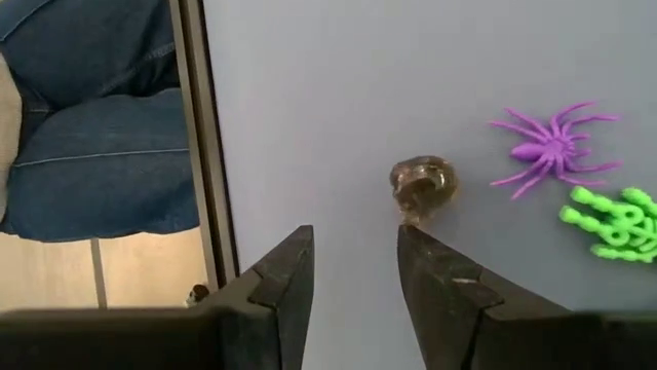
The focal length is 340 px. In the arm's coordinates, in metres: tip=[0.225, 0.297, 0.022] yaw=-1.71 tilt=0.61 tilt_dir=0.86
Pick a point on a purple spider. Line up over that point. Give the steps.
Purple spider: pixel (550, 151)
Spot straight below the gripper: (379, 233)
Offset right in the picture ≈ 0.054 m
Offset up in the picture ≈ 0.029 m
Picture right, in the arm's axes = (cos(yaw), sin(yaw)) = (cos(-1.71), sin(-1.71)) = (-0.139, -0.990)
Picture up, in the arm's axes = (-sin(yaw), cos(yaw)) = (0.990, -0.139)
Move = offset right * picture right + offset up * picture up = 0.054 * (-0.139, -0.990) + 0.029 * (0.990, -0.139) = (0.021, -0.057) m
New position = tip + move = (0.225, 0.297) + (0.021, -0.057) = (0.246, 0.240) m
Length of the move = sqrt(0.021^2 + (-0.057)^2) = 0.061 m
Lined up before the move (within 0.02 m)? 0.061 >= 0.02, so no
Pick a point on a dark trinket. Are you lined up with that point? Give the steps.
Dark trinket: pixel (423, 185)
Spot straight below the gripper: (379, 233)
Offset right in the picture ≈ 0.020 m
Offset up in the picture ≈ 0.019 m
Picture right, in the arm's axes = (cos(yaw), sin(yaw)) = (cos(-1.71), sin(-1.71)) = (-0.139, -0.990)
Picture up, in the arm's axes = (-sin(yaw), cos(yaw)) = (0.990, -0.139)
Move = offset right * picture right + offset up * picture up = 0.020 * (-0.139, -0.990) + 0.019 * (0.990, -0.139) = (0.016, -0.022) m
New position = tip + move = (0.225, 0.297) + (0.016, -0.022) = (0.241, 0.275) m
Length of the move = sqrt(0.016^2 + (-0.022)^2) = 0.027 m
Lined up (within 0.02 m)? 0.027 >= 0.02, so no
